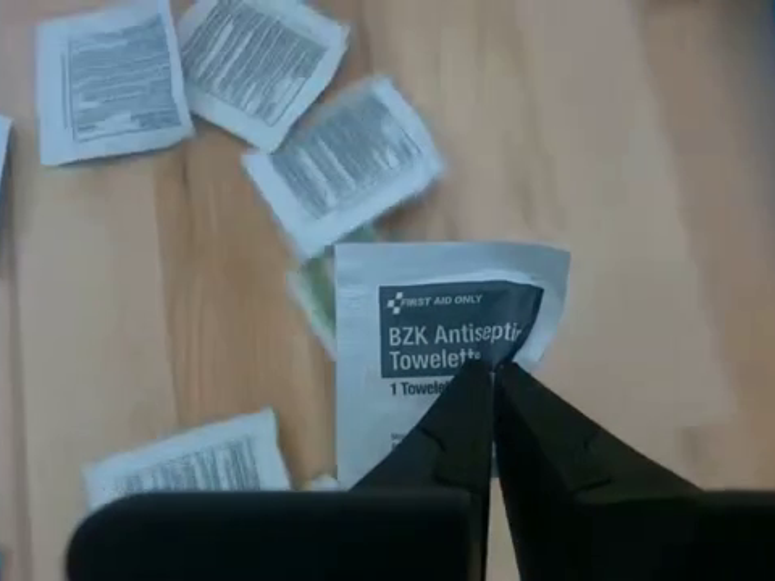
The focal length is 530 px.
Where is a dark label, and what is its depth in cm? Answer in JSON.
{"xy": [457, 321], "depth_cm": 11.0}
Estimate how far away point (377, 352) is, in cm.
11.1
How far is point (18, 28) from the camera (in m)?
0.175
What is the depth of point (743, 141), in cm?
18.6
